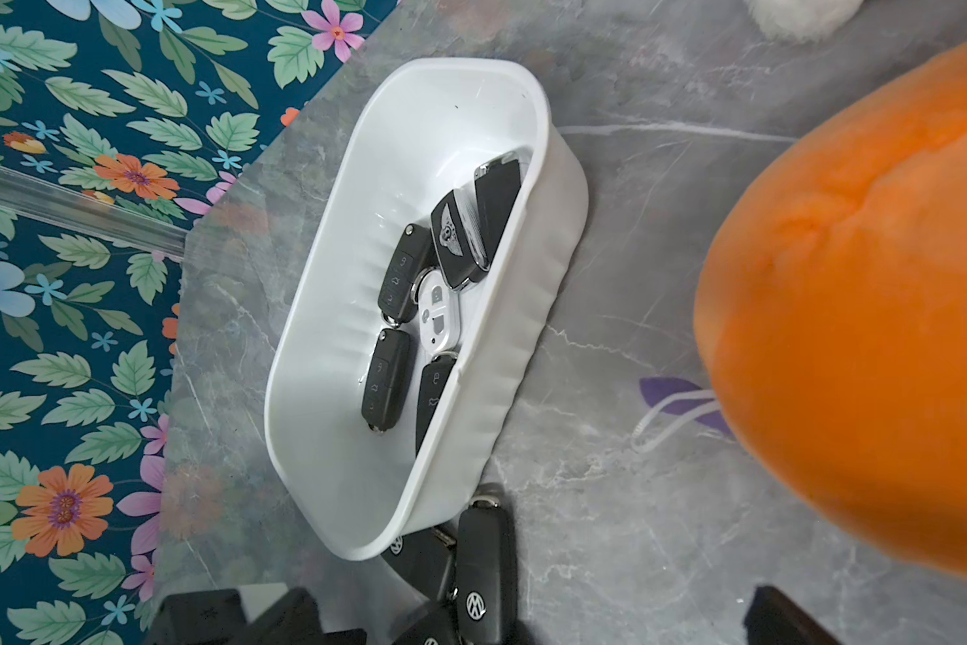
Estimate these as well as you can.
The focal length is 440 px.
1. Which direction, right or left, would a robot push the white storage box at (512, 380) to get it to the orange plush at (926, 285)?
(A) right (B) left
(A) right
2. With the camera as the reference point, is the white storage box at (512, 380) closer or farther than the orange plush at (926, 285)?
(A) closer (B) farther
(B) farther
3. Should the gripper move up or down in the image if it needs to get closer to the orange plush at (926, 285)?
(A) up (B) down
(A) up
